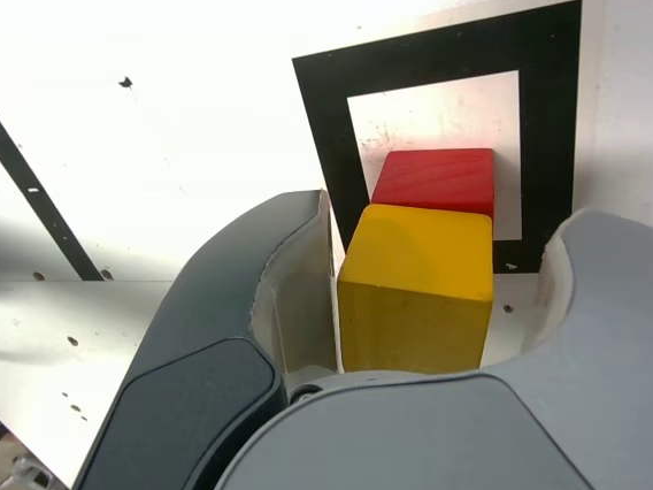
Prompt: What's the z-distance of the spot at pixel (622, 134) from the camera?
Response: About 15.3 centimetres.

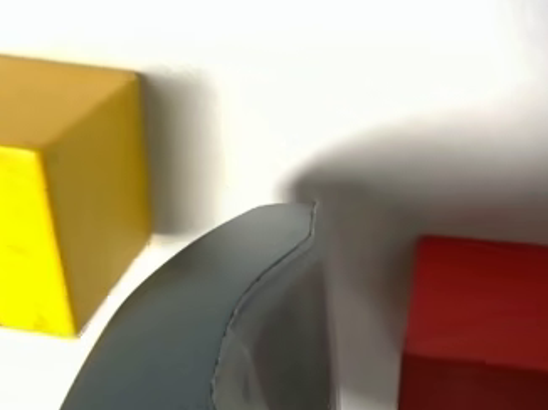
Prompt: What's the z-distance of the red cube near (511, 353) from the camera?
Response: About 10.9 centimetres.

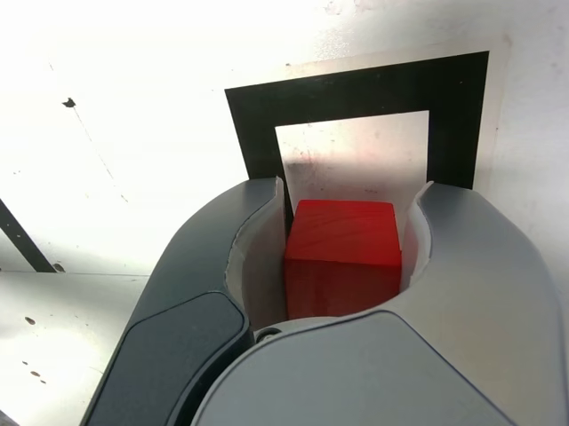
Prompt: What's the z-distance of the spot at pixel (406, 179) from the camera?
Response: About 14.9 centimetres.

